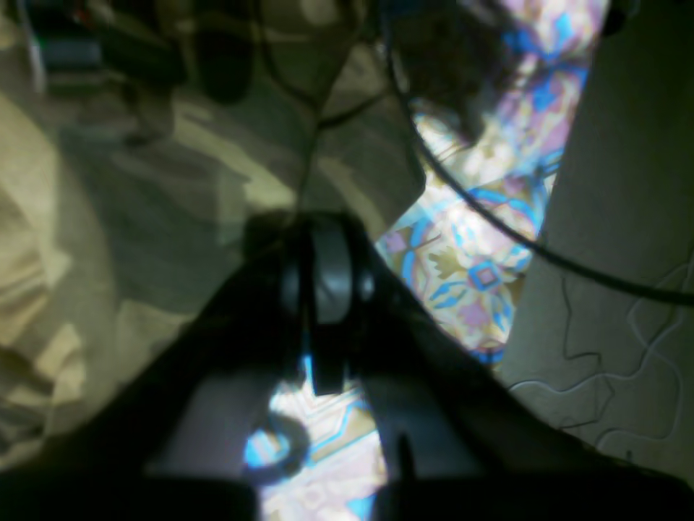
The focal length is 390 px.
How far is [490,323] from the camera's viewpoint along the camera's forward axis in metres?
0.223

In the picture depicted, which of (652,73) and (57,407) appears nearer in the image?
(57,407)

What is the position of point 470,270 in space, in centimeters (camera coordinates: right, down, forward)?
(6.7, 0.6, 21.7)

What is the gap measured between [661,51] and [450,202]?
4.276 feet

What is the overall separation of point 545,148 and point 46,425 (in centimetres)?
28.5

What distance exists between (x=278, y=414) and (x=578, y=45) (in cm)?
26.7

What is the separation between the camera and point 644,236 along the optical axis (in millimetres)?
1127

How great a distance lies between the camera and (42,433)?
0.149 metres

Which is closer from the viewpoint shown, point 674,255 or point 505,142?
point 505,142

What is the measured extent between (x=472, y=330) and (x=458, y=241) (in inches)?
1.96

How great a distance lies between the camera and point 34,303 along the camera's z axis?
0.145 m

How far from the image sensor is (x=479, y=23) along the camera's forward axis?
22.3 cm

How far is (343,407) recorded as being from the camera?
7.05 inches

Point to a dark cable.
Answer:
[505, 231]

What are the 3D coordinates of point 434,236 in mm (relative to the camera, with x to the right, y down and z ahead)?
(46, -12, 212)

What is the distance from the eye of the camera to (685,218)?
1155 millimetres

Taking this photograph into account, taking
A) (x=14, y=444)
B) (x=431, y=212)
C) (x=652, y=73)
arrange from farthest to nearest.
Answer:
(x=652, y=73), (x=431, y=212), (x=14, y=444)

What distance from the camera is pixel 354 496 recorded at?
0.180 metres
